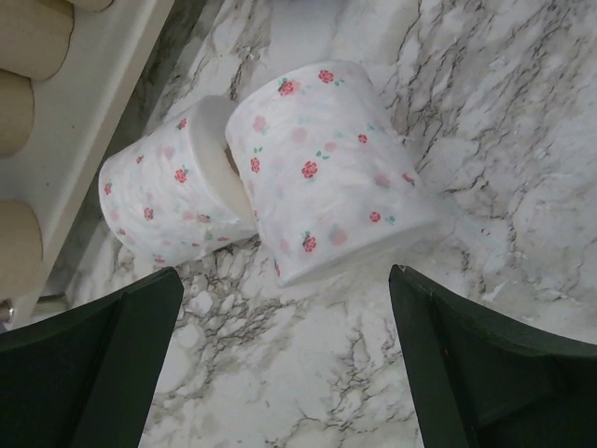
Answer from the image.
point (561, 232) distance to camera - 0.23 meters.
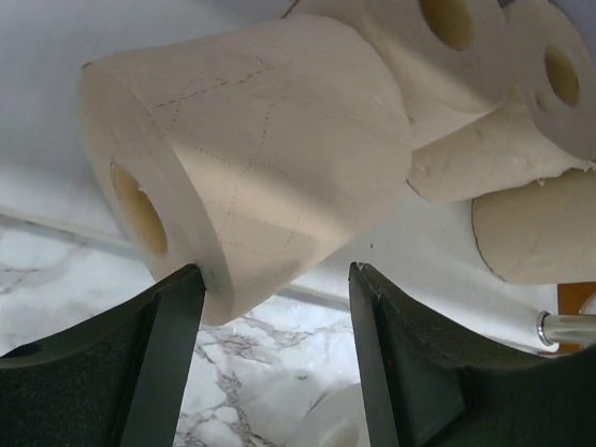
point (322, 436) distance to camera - 0.28 meters.
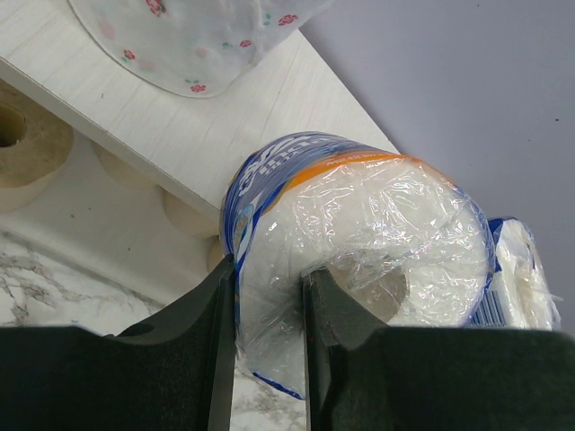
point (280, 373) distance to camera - 0.13 meters.
